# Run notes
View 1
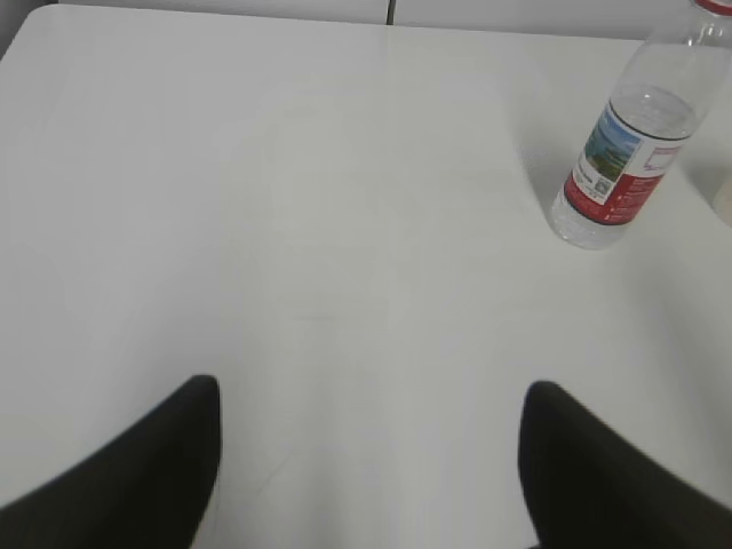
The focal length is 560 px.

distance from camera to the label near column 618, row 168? Relative to the camera, the label near column 618, row 168 sits at a depth of 15.7 inches.
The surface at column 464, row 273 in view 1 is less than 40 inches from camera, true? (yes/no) Yes
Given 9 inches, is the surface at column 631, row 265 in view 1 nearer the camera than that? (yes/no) No
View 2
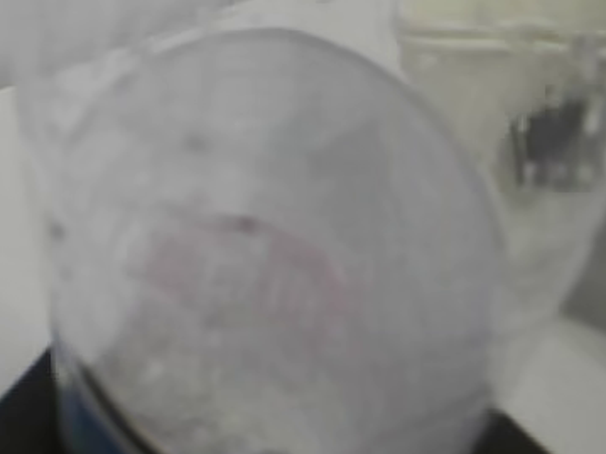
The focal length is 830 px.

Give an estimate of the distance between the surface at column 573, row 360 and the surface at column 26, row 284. Between the surface at column 573, row 360 and the surface at column 26, row 284, the distance is 7.3 inches.
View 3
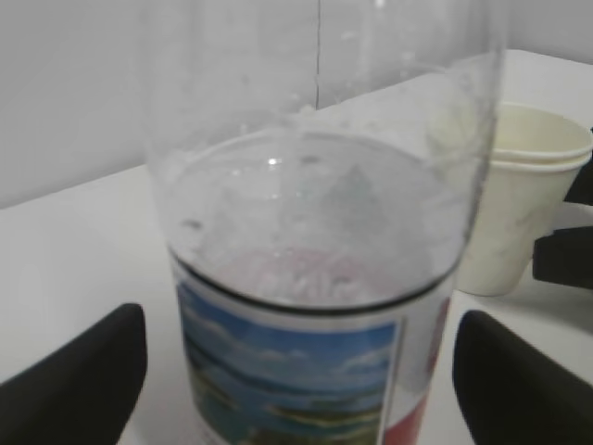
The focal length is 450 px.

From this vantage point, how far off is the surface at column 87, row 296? In this image, the depth of the surface at column 87, row 296 is roughly 8.9 inches.
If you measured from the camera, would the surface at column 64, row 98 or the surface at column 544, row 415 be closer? Of the surface at column 64, row 98 and the surface at column 544, row 415, the lower depth value goes to the surface at column 544, row 415.
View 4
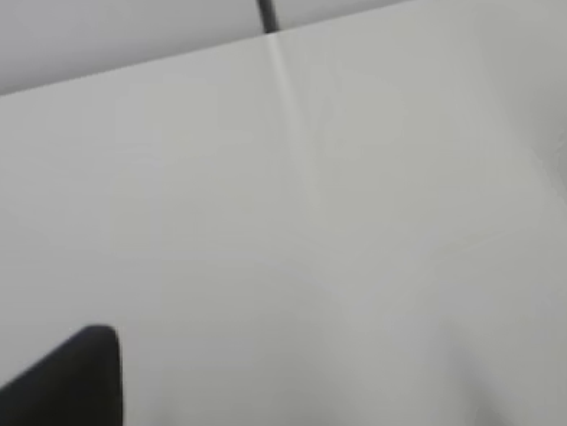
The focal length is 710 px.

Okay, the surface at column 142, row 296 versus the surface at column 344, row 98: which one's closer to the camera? Between the surface at column 142, row 296 and the surface at column 344, row 98, the one more in the foreground is the surface at column 142, row 296.
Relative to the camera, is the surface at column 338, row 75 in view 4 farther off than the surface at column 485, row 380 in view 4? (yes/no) Yes
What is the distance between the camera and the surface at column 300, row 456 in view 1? The camera sees the surface at column 300, row 456 in view 1 at a depth of 13.6 inches.
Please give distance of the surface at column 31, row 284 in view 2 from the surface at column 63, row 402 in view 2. The distance separating the surface at column 31, row 284 in view 2 and the surface at column 63, row 402 in view 2 is roughly 7.7 inches.
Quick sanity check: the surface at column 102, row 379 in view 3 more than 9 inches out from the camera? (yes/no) No
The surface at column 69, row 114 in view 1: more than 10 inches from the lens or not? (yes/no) Yes
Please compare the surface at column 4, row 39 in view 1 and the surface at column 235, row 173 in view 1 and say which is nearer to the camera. Of the surface at column 4, row 39 in view 1 and the surface at column 235, row 173 in view 1, the lower depth value goes to the surface at column 235, row 173 in view 1.
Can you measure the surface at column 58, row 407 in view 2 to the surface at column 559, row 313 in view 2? distance from the surface at column 58, row 407 in view 2 to the surface at column 559, row 313 in view 2 is roughly 9.8 inches
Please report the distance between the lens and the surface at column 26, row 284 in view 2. The camera depth at the surface at column 26, row 284 in view 2 is 10.9 inches.
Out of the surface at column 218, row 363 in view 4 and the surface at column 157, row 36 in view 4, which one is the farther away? As for the surface at column 218, row 363 in view 4 and the surface at column 157, row 36 in view 4, the farther away is the surface at column 157, row 36 in view 4.
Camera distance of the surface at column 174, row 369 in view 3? The surface at column 174, row 369 in view 3 has a depth from the camera of 7.8 inches.
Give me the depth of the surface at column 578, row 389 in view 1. The estimated depth of the surface at column 578, row 389 in view 1 from the camera is 15.4 inches.
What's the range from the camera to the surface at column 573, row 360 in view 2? The camera is separated from the surface at column 573, row 360 in view 2 by 11.6 inches.
